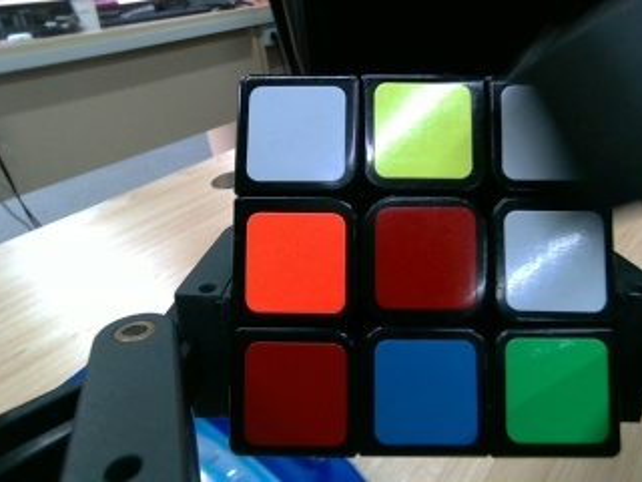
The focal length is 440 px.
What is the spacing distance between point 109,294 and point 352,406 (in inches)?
12.33

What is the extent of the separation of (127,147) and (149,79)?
0.243 m

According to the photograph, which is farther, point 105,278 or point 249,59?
point 249,59

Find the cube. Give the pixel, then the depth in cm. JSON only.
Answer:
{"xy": [426, 266], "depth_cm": 6.9}

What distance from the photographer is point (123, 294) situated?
334 mm

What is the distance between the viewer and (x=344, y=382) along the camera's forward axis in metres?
0.069

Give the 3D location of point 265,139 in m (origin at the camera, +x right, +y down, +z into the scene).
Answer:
(-0.009, -0.017, 0.073)

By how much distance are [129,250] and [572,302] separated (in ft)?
1.258

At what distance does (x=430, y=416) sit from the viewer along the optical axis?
66mm

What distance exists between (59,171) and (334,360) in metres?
1.589

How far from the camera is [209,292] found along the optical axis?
0.078 meters

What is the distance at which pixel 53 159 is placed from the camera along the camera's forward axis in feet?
4.558

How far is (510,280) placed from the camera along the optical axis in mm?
66

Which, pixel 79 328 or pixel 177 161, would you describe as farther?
pixel 177 161

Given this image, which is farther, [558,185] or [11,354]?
[11,354]

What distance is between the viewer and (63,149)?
139.7cm

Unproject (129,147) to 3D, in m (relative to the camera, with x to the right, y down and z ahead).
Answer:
(-0.654, -0.321, 1.536)

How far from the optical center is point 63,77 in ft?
4.393
